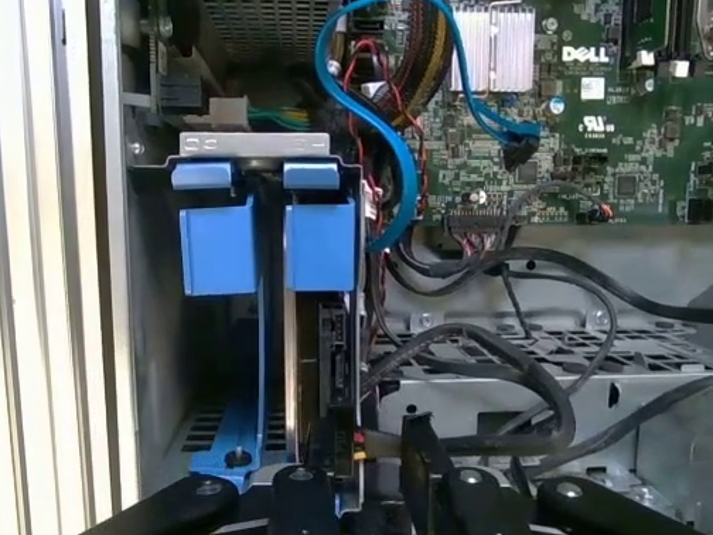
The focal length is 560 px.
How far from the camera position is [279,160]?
0.554ft

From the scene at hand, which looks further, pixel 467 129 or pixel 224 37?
pixel 467 129

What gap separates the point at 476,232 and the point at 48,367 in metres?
0.253

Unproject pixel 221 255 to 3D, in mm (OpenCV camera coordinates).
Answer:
(-41, -4, 167)

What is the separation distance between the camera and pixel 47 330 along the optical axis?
1.013 feet

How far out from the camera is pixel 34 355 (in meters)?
0.309

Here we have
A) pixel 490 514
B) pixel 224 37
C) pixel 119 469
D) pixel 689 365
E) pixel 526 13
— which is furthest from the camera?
pixel 526 13

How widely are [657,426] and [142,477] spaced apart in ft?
0.671

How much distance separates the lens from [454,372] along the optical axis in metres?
0.247

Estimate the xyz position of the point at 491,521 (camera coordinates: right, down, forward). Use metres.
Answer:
(0.023, 0.043, 0.095)

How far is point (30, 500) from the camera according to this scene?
0.315 meters

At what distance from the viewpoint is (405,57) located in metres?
0.245

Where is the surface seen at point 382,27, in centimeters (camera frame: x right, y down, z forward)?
(1.3, -12.4, 29.1)

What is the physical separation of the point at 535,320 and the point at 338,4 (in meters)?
0.218

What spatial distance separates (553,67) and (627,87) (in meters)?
0.044

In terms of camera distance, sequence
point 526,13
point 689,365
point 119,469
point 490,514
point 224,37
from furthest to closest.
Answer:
point 526,13 → point 689,365 → point 224,37 → point 119,469 → point 490,514

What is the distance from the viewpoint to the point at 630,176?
0.324 meters

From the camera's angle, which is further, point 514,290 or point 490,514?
point 514,290

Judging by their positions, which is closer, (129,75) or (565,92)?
(129,75)

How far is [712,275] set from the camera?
1.150ft

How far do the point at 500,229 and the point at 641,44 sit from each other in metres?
0.120

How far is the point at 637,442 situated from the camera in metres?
0.251

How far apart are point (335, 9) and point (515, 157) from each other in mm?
143
